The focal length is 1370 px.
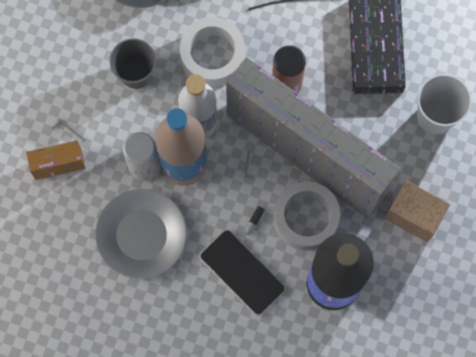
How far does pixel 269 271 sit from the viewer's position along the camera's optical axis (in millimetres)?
2244

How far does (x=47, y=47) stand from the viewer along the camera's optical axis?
7.655ft

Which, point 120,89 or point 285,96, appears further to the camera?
point 120,89

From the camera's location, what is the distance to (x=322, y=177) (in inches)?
87.78

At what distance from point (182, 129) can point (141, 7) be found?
1.232ft

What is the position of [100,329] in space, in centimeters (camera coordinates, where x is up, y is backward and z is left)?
(-24.7, -223.1, 22.4)

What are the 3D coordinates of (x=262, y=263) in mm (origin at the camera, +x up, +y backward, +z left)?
(-140, -2247, -40)

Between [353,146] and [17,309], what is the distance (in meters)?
0.617

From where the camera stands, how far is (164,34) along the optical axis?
92.06 inches

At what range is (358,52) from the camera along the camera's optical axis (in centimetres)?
228.9

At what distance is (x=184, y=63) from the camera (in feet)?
7.472

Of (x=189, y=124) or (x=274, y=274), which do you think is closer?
(x=189, y=124)

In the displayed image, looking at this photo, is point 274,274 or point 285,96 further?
point 274,274

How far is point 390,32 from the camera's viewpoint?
2297mm

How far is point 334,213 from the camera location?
7.296 feet

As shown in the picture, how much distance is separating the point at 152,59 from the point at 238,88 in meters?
0.227

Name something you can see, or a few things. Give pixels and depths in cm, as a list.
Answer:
- bottle (181,148): 207.5 cm

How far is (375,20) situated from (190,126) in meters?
0.429
